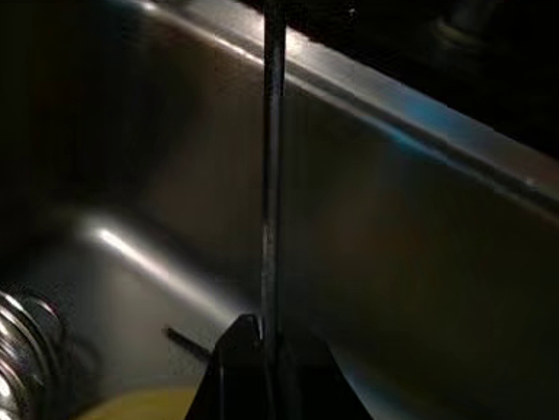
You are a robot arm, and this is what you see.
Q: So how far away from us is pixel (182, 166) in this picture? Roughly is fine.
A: Maybe 15 inches.
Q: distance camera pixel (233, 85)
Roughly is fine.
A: Looks like 13 inches.
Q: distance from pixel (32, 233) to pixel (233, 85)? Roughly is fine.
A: Straight line: 7 inches.
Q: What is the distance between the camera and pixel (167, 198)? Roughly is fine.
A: Roughly 16 inches from the viewpoint.
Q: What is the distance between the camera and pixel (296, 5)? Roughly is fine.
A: 14 inches or so.
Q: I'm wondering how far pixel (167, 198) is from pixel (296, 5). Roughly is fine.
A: Close to 6 inches.
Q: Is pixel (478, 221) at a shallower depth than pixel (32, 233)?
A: yes
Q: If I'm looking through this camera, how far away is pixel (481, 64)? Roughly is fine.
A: I'd say 13 inches.
